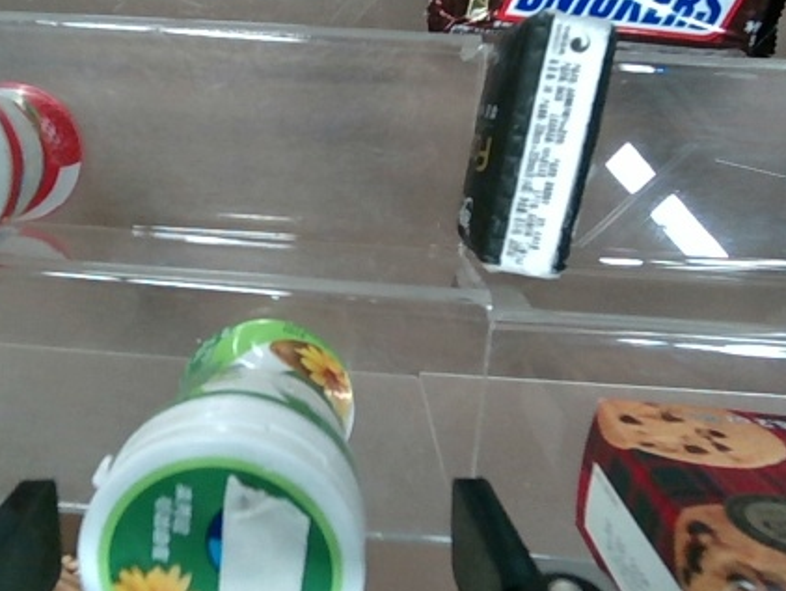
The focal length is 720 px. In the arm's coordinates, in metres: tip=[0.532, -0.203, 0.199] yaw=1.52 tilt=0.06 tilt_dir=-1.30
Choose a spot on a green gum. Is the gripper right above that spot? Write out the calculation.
Green gum: at (230, 543)
Where the gripper would land: (257, 492)
Gap right in the picture ≈ -0.001 m
Gap up in the picture ≈ 0.003 m
Picture right, in the arm's axes = (cos(yaw), sin(yaw)) = (cos(1.52), sin(1.52)) = (0.051, 0.999)
Picture up, in the arm's axes = (-sin(yaw), cos(yaw)) = (-0.999, 0.051)
Move = gap right · picture right + gap up · picture up = -0.001 · (0.051, 0.999) + 0.003 · (-0.999, 0.051) = (-0.003, -0.001) m
New position = tip + move = (0.532, -0.203) + (-0.003, -0.001) = (0.529, -0.204) m
Distance to move = √((-0.003)² + (-0.001)²) = 0.003 m
Lined up (within 0.02 m)? 0.003 < 0.02, so yes
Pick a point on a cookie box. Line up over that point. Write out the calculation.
Cookie box: at (742, 515)
Where the gripper would land: (257, 492)
Gap right in the picture ≈ 0.101 m
Gap up in the picture ≈ -0.004 m
Picture right, in the arm's axes = (cos(yaw), sin(yaw)) = (cos(1.52), sin(1.52)) = (0.051, 0.999)
Picture up, in the arm's axes = (-sin(yaw), cos(yaw)) = (-0.999, 0.051)
Move = gap right · picture right + gap up · picture up = 0.101 · (0.051, 0.999) + (-0.004) · (-0.999, 0.051) = (0.009, 0.101) m
New position = tip + move = (0.532, -0.203) + (0.009, 0.101) = (0.541, -0.102) m
Distance to move = √(0.009² + 0.101²) = 0.101 m
Lined up to begin with (within 0.02 m)? 0.101 ≥ 0.02, so no
